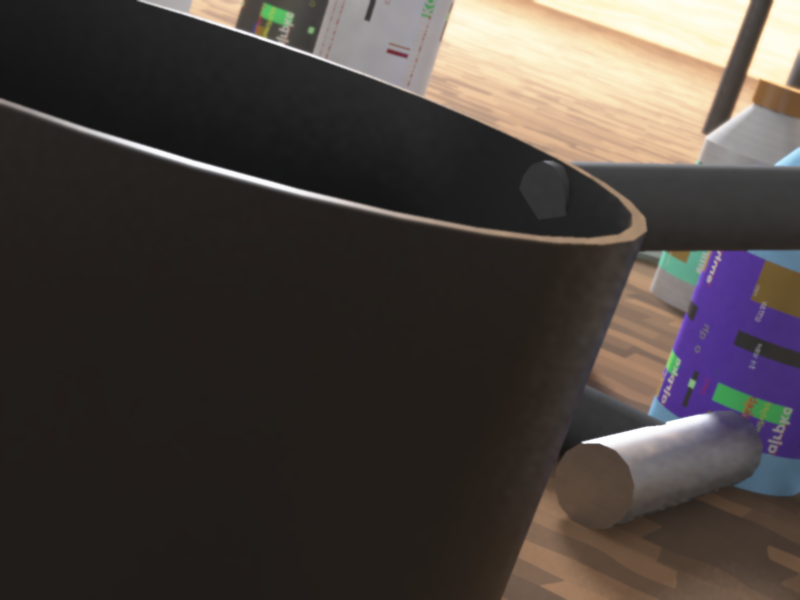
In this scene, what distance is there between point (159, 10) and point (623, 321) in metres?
0.429

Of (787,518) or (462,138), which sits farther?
(787,518)

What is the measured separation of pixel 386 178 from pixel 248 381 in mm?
178

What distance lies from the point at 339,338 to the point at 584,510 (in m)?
0.257

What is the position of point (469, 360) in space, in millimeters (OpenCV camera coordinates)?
(12, 10, 285)

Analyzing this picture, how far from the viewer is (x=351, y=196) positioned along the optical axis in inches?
17.33

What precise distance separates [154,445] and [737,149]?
2.161 ft

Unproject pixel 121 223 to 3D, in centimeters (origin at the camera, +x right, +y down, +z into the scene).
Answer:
(-4.2, -1.2, 25.4)

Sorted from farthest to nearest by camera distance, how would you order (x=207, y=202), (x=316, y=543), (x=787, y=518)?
1. (x=787, y=518)
2. (x=316, y=543)
3. (x=207, y=202)

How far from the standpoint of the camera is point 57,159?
0.823ft

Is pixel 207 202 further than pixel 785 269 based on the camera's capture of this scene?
No

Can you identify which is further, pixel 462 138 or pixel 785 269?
pixel 785 269

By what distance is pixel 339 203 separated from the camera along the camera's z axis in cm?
25.9

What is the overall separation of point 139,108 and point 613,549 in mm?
191

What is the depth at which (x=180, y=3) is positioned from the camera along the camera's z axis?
764mm

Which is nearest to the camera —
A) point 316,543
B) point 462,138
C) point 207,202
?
point 207,202

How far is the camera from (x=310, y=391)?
26.9 centimetres

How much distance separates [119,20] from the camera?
0.436 meters

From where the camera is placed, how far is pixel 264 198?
0.255 metres

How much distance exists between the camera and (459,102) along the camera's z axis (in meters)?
1.512

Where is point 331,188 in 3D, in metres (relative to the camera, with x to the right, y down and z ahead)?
(-0.018, -0.030, 0.443)

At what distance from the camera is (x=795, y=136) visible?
88.4cm

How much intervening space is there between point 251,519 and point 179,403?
2.5 centimetres
